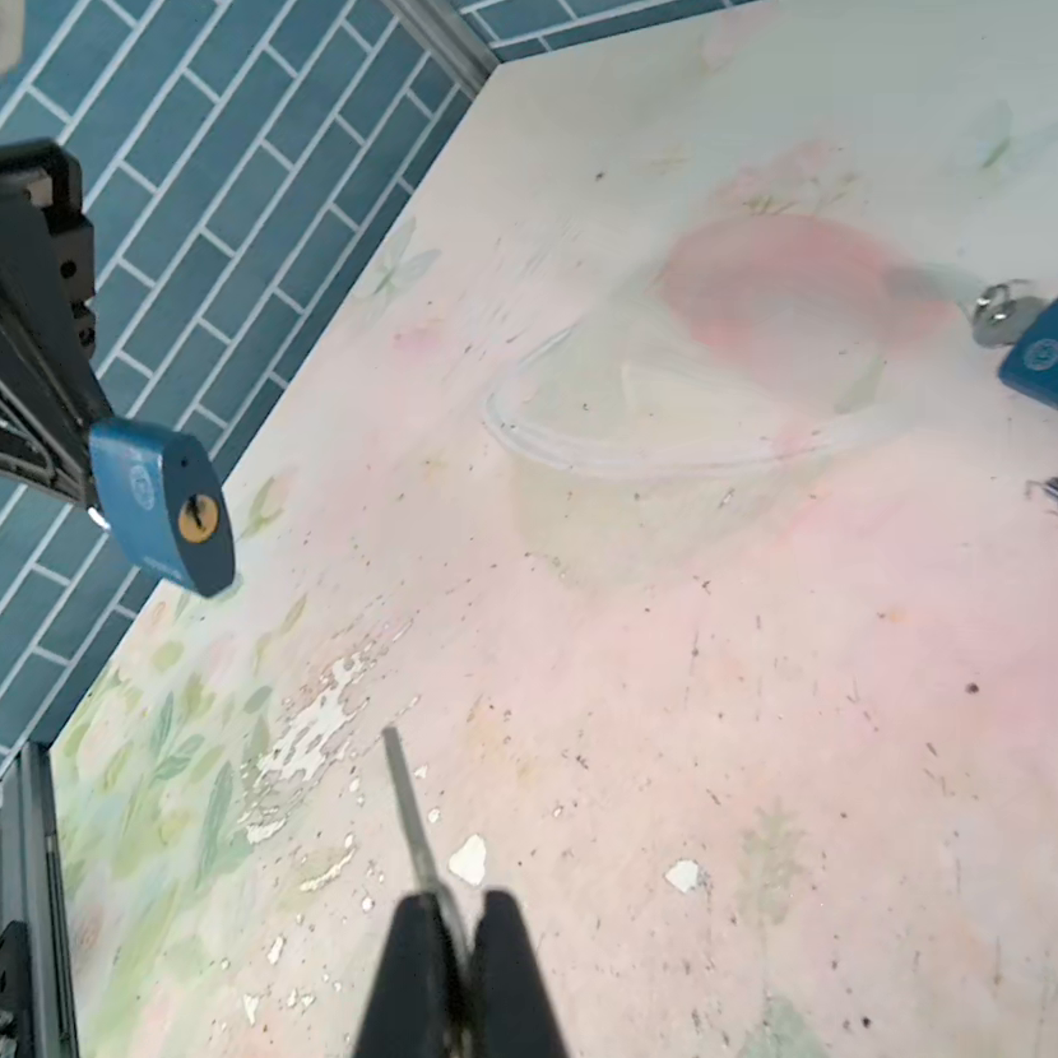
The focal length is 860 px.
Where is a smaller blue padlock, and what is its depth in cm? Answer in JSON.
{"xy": [158, 482], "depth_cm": 18.5}
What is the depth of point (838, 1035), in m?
0.234
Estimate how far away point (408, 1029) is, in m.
0.072
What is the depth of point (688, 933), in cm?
27.7
